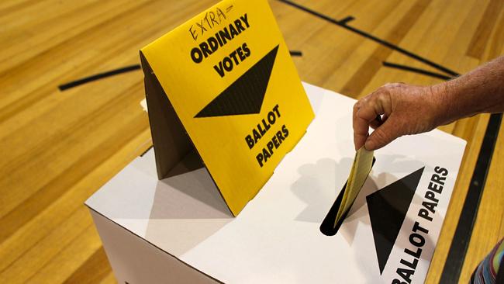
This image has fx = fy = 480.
Q: i need the depth for the folded ballot paper at <349, 192>
Roughly is fine. Reply in plain English.
A: 59 cm from the camera.
